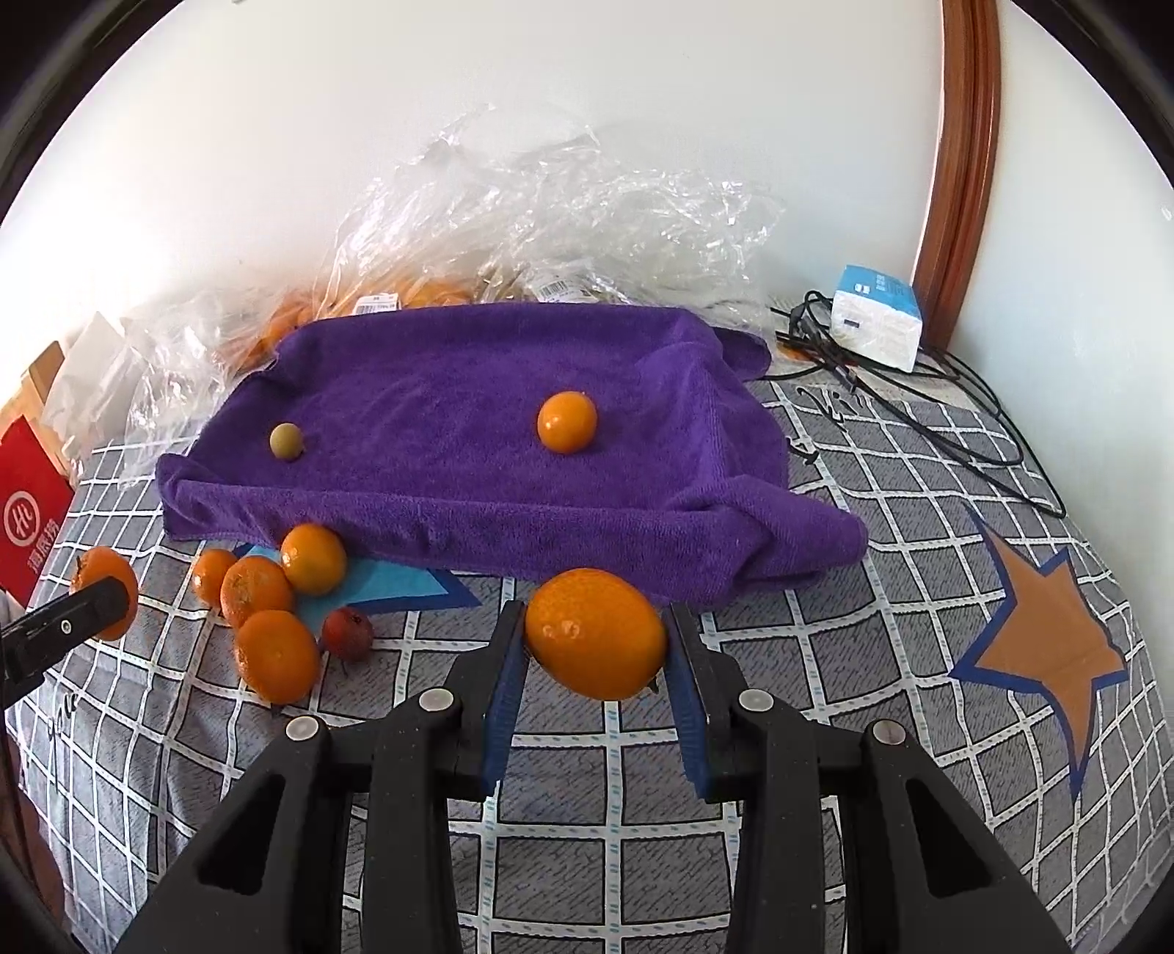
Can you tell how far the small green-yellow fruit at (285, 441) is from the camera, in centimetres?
23.6 centimetres

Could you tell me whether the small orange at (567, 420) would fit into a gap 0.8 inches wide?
No

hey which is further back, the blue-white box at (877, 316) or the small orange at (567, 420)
The blue-white box

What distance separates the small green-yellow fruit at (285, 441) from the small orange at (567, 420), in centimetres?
18.2 centimetres

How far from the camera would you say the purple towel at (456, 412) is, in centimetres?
27.5 centimetres

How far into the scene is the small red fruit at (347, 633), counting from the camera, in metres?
0.159 metres

